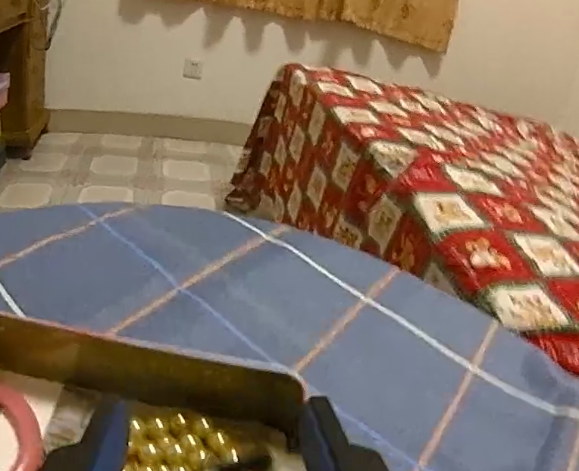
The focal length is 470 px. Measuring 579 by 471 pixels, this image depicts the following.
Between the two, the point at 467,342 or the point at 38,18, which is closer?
the point at 467,342

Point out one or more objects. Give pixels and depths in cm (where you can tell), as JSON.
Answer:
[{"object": "open metal tin", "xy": [101, 349], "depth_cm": 19.1}, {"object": "pink bangle", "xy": [11, 456]}]

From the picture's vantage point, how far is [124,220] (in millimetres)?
336

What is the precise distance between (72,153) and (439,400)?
1.945m

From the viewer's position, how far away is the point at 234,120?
2.273 m

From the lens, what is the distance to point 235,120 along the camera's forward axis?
227.5cm

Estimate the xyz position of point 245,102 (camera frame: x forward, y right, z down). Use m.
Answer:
(2.236, -0.199, -0.658)

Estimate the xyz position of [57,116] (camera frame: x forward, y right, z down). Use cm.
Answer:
(200.4, -109.0, -60.7)

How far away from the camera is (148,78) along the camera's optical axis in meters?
2.053

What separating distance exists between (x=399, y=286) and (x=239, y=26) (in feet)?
6.472

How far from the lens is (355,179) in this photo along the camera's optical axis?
2.558ft

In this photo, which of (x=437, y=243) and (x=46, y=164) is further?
(x=46, y=164)

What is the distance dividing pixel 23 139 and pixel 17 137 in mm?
31

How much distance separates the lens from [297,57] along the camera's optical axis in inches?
85.08

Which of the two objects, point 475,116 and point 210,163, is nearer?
point 475,116

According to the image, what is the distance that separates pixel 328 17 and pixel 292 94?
1057 millimetres

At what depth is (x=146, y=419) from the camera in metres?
0.201

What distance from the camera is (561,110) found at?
8.447 feet
